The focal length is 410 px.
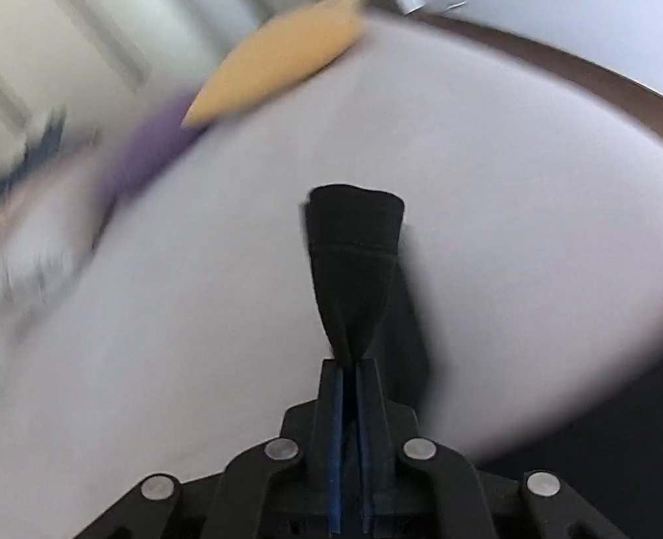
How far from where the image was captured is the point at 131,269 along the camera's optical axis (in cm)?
74.3

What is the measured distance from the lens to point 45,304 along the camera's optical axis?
38.00 inches

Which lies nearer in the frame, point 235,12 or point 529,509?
point 529,509

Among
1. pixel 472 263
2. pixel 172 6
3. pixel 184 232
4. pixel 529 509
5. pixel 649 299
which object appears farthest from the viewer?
pixel 172 6

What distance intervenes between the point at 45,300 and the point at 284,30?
97.2cm

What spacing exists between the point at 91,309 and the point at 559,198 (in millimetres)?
868

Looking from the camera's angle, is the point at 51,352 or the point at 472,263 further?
the point at 51,352

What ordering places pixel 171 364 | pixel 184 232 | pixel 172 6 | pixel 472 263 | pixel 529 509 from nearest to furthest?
1. pixel 529 509
2. pixel 472 263
3. pixel 171 364
4. pixel 184 232
5. pixel 172 6

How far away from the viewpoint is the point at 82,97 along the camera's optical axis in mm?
1994

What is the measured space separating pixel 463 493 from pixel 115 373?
63.1 centimetres

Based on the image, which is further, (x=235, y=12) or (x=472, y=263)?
(x=235, y=12)

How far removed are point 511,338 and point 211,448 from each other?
0.304 m

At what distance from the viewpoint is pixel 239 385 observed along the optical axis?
402 millimetres

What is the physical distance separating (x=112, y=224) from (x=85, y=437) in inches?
27.44

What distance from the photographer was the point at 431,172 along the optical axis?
42.4cm

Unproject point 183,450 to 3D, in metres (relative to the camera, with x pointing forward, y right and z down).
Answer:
(0.393, -0.165, 0.200)

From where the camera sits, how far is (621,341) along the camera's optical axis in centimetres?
21.7

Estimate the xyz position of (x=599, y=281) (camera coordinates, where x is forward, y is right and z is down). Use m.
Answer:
(0.251, 0.198, 0.010)

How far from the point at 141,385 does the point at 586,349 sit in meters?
0.529

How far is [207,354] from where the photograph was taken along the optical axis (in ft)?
1.509

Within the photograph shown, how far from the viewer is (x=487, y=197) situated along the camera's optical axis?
36.2 centimetres

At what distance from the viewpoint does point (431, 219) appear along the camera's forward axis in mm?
384

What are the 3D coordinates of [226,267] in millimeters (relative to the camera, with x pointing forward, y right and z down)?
(544, -145, -2)
